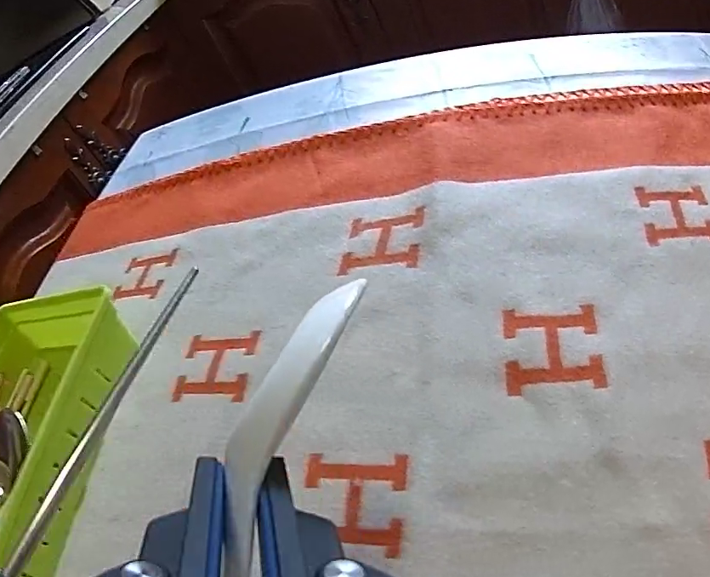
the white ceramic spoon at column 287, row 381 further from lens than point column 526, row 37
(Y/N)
N
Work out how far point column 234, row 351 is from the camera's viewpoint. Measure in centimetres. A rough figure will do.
28
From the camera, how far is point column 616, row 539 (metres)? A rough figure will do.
0.16
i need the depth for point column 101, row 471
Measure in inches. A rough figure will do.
10
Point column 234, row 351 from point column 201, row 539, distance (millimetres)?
198
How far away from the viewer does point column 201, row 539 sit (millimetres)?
82
